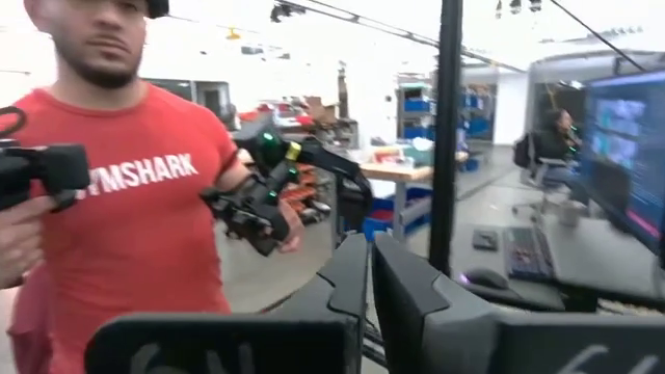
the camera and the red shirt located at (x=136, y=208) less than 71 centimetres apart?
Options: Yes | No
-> Yes
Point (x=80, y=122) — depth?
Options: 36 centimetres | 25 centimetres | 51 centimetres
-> 51 centimetres
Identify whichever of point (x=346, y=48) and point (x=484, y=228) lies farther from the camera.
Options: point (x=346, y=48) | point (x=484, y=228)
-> point (x=346, y=48)
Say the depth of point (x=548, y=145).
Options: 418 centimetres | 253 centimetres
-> 418 centimetres
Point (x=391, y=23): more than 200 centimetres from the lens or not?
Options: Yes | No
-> Yes
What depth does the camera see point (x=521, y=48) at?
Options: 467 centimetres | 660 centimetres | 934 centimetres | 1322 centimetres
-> 467 centimetres
